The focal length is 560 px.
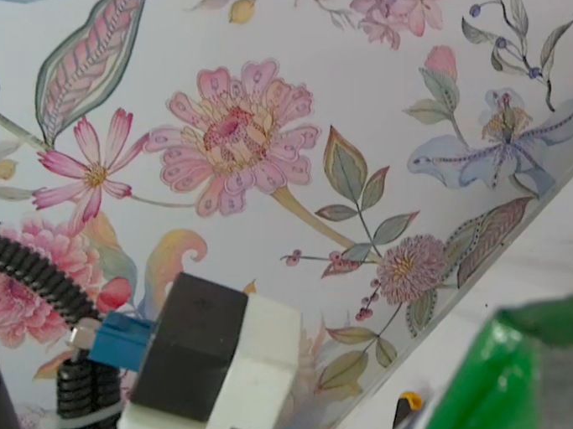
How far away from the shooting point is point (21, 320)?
58.1 cm

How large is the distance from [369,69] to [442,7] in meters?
0.09

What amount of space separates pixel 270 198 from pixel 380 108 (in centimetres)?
13.8

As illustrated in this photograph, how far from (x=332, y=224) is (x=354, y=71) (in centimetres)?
15.8

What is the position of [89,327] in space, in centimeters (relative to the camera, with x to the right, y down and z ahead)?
(-6.0, 3.2, 19.7)

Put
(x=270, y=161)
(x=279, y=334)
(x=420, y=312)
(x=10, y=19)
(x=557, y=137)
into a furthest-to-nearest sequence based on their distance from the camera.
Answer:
1. (x=420, y=312)
2. (x=557, y=137)
3. (x=270, y=161)
4. (x=10, y=19)
5. (x=279, y=334)

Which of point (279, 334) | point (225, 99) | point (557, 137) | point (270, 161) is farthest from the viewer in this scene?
point (557, 137)

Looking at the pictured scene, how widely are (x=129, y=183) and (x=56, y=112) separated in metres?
0.08

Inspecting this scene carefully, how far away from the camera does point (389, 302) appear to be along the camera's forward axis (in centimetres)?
66.8

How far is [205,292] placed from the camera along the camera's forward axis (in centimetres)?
19.6

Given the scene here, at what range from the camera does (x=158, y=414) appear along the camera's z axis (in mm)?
190

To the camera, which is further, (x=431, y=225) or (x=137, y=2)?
(x=431, y=225)

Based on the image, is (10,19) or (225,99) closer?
(10,19)

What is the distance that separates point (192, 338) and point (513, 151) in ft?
1.73

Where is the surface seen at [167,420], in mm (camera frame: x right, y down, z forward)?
(-34, 58, 190)

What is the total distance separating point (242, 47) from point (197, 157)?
106mm

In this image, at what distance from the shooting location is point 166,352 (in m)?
0.18

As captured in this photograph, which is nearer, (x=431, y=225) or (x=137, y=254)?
(x=137, y=254)

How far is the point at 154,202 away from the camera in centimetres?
55.2

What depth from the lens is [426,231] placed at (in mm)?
634

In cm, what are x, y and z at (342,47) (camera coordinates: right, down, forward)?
(5.4, -14.8, 51.7)

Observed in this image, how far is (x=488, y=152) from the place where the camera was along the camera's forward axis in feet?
1.98

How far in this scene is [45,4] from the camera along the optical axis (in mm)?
458
